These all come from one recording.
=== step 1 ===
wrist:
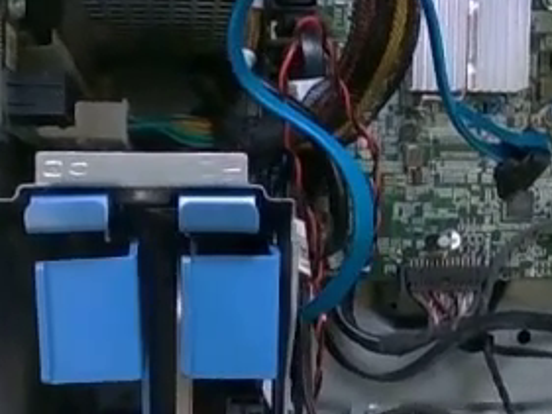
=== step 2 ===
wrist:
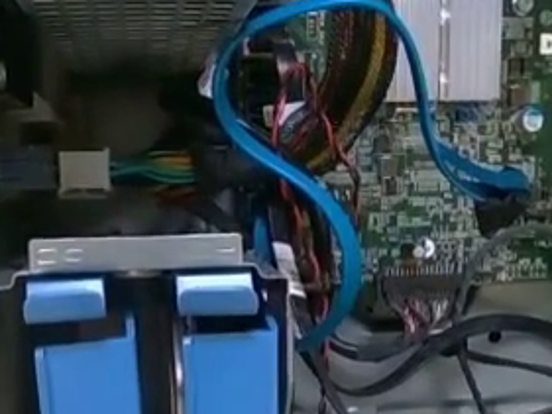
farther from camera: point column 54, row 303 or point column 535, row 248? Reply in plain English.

Comparing point column 54, row 303 with point column 535, row 248, the object at greater depth is point column 535, row 248.

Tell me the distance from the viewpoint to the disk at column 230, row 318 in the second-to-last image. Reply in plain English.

The distance from the camera to the disk at column 230, row 318 in the second-to-last image is 16.2 cm.

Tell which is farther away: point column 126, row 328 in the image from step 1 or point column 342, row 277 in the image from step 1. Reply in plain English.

Between point column 342, row 277 in the image from step 1 and point column 126, row 328 in the image from step 1, the one that lies farther from the camera is point column 342, row 277 in the image from step 1.

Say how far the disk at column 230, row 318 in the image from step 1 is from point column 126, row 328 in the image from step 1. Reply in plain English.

Measured in 3D, the distance from the disk at column 230, row 318 in the image from step 1 to point column 126, row 328 in the image from step 1 is 2.2 cm.

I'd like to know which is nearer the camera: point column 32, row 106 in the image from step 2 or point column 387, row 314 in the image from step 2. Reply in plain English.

Out of point column 32, row 106 in the image from step 2 and point column 387, row 314 in the image from step 2, closest to the camera is point column 32, row 106 in the image from step 2.

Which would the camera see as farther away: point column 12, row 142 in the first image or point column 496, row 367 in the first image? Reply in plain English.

Of point column 12, row 142 in the first image and point column 496, row 367 in the first image, the camera is farther from point column 496, row 367 in the first image.

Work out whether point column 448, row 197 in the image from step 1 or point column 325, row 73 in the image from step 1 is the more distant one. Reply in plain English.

Between point column 448, row 197 in the image from step 1 and point column 325, row 73 in the image from step 1, the greater distance from the camera belongs to point column 448, row 197 in the image from step 1.

